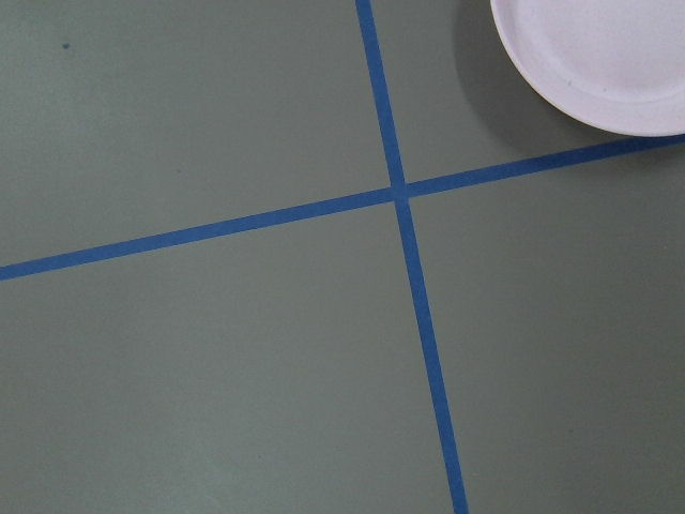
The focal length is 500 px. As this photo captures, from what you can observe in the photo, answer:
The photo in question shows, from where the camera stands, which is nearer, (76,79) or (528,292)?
(528,292)

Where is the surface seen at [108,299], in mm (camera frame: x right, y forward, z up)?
(-173, 367, -30)

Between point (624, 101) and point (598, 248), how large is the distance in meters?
0.097

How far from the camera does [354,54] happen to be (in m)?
0.345

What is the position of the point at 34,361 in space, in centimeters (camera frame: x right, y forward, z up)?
(-23.3, 37.4, -7.7)

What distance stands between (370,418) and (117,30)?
0.334m

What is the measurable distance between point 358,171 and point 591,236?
16.4cm

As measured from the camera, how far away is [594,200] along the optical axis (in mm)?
335

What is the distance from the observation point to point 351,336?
0.353 meters

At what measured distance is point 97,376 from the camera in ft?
1.215

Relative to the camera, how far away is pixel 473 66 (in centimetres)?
33.8

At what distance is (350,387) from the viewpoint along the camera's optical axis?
354 mm

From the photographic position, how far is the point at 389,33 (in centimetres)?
34.2

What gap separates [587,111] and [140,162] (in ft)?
0.998

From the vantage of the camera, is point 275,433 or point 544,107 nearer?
point 544,107

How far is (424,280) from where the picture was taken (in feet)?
1.138

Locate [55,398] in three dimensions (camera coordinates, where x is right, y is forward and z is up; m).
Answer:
(-0.217, 0.374, -0.106)

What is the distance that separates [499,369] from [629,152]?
170 millimetres

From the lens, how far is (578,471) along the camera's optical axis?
1.124 ft

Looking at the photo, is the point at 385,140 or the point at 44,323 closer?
the point at 385,140

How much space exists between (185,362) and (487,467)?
0.748 ft
